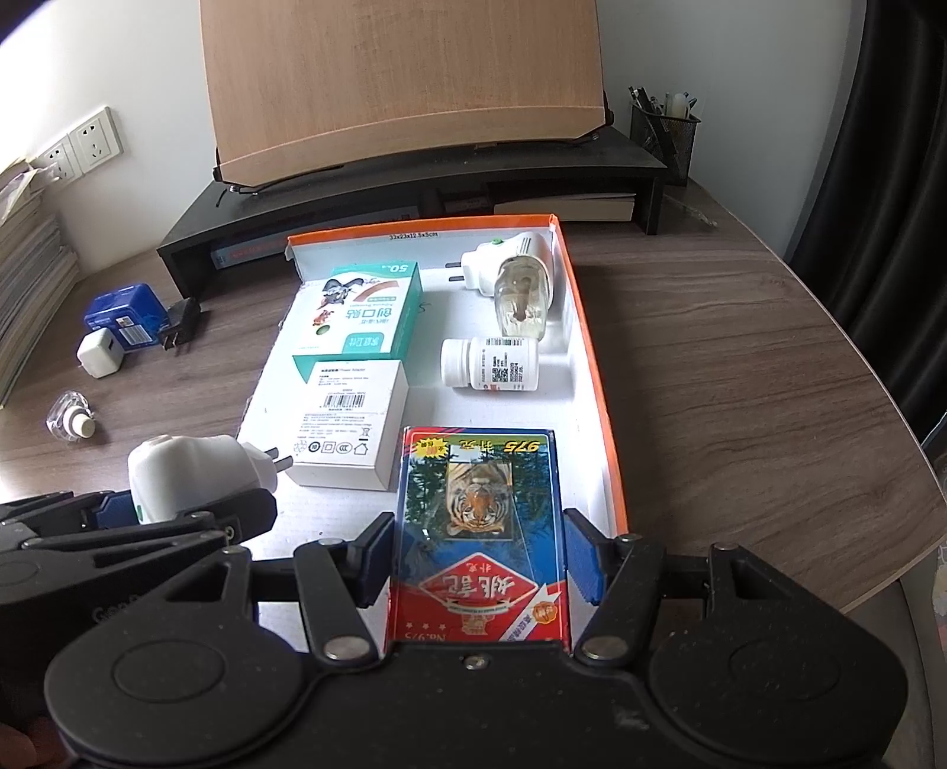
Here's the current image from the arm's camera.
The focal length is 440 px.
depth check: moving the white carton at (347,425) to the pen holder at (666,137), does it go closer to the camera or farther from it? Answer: farther
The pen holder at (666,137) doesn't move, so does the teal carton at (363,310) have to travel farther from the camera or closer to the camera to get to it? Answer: farther
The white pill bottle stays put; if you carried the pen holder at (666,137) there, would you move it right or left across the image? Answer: left
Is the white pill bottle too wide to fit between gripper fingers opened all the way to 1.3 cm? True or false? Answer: true
